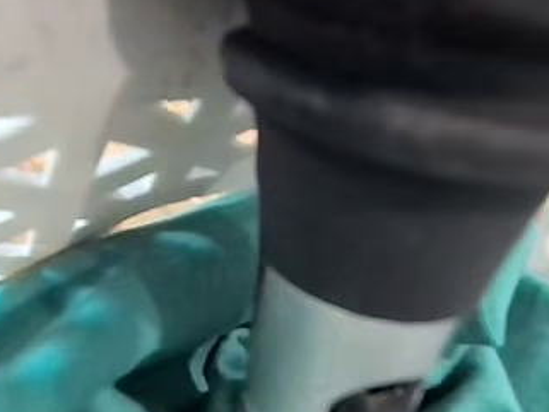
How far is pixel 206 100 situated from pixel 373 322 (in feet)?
0.140

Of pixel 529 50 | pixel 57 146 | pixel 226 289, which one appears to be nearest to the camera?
pixel 529 50

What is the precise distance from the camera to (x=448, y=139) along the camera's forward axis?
50 mm

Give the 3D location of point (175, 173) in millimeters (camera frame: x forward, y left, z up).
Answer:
(90, 18, 6)

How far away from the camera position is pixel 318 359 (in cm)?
6.8

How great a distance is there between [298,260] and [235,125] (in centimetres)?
3.4

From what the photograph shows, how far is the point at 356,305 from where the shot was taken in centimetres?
6.5

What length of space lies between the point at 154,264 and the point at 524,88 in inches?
2.40

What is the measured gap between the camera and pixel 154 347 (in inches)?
3.43

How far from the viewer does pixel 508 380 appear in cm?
12.6

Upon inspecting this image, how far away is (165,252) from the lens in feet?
0.297

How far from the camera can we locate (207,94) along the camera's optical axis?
82mm

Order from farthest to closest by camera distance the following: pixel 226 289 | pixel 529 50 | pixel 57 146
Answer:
pixel 226 289
pixel 57 146
pixel 529 50

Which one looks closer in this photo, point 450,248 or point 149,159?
point 450,248

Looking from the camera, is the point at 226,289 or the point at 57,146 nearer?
the point at 57,146

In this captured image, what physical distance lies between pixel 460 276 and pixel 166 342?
5.1cm

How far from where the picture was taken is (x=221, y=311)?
95 mm

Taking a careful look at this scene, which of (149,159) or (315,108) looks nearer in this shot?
(315,108)

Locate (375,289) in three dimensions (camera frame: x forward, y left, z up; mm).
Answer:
(62, -11, -10)

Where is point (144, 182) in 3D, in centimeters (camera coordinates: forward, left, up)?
(8.8, 2.3, 0.4)

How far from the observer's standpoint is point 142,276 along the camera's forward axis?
0.288ft
